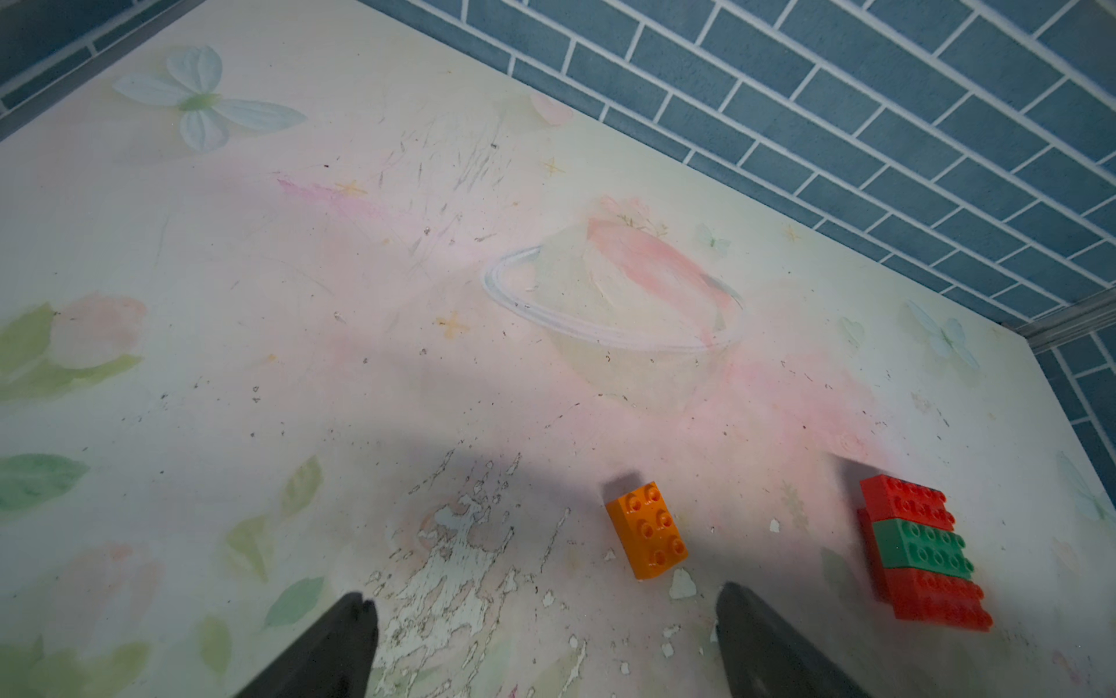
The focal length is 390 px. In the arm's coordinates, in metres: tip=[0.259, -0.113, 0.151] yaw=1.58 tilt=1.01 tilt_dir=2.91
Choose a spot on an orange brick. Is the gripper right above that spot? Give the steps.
Orange brick: at (649, 531)
Where the gripper would land: (453, 598)
Gap right in the image ~ 0.113 m
Gap up in the image ~ 0.035 m
Image right, in the arm's axes = (cos(yaw), sin(yaw)) = (cos(1.58), sin(1.58)) = (-0.009, 1.000)
Image up, in the arm's axes = (-sin(yaw), cos(yaw)) = (-1.000, -0.009)
Move = gap right * image right + gap up * image up = 0.113 * (-0.009, 1.000) + 0.035 * (-1.000, -0.009) = (-0.036, 0.113) m
Target = tip + move = (0.259, -0.113) + (-0.036, 0.113) = (0.223, 0.000) m
Distance to move = sqrt((-0.036)**2 + 0.113**2) = 0.119 m
Lined up (within 0.02 m)? 0.119 >= 0.02, so no
